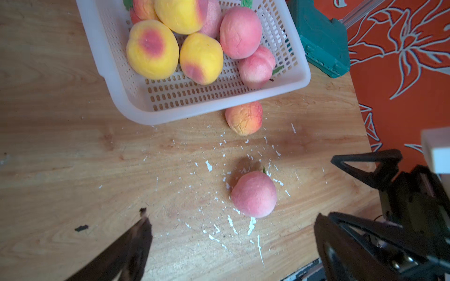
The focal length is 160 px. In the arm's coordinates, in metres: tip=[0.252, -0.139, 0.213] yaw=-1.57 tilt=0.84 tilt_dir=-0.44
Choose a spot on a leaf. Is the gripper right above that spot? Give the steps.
Leaf: pixel (277, 70)
Spot straight below the gripper: (176, 198)
Offset right in the picture ≈ 0.196 m
Offset up in the picture ≈ 0.257 m
Picture right, in the arm's axes = (cos(yaw), sin(yaw)) = (cos(-1.57), sin(-1.57)) = (0.001, -1.000)
Picture up, in the arm's axes = (-sin(yaw), cos(yaw)) = (1.000, 0.001)
Move = offset right * picture right + offset up * picture up = 0.196 * (0.001, -1.000) + 0.257 * (1.000, 0.001) = (0.257, -0.196) m
Target = tip + move = (0.252, -0.139) + (0.257, -0.196) = (0.509, -0.335) m
Length of the move = sqrt(0.257^2 + (-0.196)^2) = 0.323 m
Lined up (within 0.02 m)? 0.323 >= 0.02, so no
